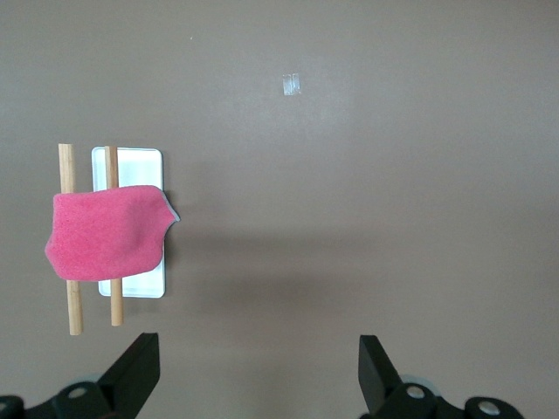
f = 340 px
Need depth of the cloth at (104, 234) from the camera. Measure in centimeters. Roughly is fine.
about 41 centimeters
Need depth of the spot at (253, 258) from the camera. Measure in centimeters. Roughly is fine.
about 55 centimeters
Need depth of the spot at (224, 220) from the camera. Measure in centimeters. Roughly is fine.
about 54 centimeters
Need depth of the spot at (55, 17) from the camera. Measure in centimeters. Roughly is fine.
about 49 centimeters
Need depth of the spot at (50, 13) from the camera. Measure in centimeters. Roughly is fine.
about 49 centimeters
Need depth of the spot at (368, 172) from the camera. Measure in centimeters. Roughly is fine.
about 52 centimeters
